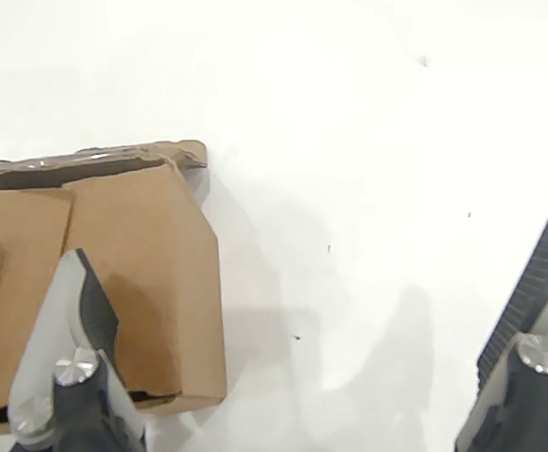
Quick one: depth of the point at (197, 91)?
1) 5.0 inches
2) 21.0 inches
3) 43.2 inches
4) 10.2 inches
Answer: 4
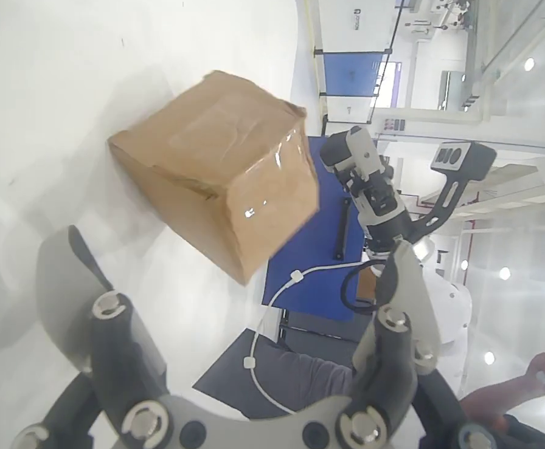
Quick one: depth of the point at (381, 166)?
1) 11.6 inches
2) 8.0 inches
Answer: 1
